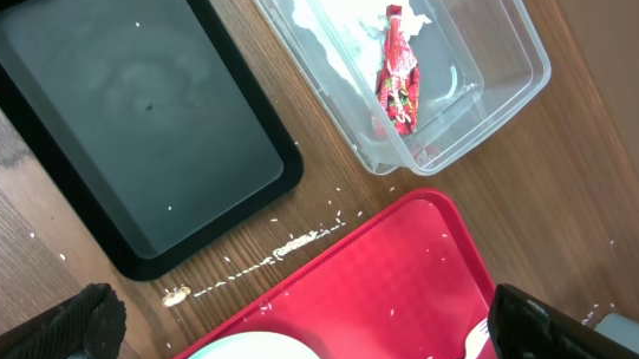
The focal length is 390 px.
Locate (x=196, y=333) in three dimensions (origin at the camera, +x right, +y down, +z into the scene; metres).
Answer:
(-0.120, 0.151, 0.374)

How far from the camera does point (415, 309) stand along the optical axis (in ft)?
1.481

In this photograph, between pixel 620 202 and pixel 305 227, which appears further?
pixel 620 202

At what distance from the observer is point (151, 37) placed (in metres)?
0.349

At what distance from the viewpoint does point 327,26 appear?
359 mm

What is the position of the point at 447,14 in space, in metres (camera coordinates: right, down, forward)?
(0.148, -0.191, 0.443)

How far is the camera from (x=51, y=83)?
1.062 feet

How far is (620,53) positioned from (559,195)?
0.228m

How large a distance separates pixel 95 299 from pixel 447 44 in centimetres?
45.7

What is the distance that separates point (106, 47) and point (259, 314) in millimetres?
294

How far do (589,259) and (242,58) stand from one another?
0.535m

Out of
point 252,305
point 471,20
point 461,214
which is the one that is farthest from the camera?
point 461,214

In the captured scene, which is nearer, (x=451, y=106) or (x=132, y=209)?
(x=132, y=209)

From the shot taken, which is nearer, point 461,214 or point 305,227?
point 305,227

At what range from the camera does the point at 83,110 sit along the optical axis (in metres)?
0.333

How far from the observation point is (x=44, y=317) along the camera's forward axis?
2.85 inches

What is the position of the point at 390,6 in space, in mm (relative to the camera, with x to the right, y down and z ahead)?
(73, -179, 394)

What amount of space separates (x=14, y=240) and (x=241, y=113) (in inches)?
8.95

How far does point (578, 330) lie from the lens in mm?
71

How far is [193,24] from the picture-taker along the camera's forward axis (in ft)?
1.180

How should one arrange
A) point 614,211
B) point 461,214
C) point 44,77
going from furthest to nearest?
point 614,211 → point 461,214 → point 44,77

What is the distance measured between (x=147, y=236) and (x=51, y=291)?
0.092m

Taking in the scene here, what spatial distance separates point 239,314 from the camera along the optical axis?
0.383m
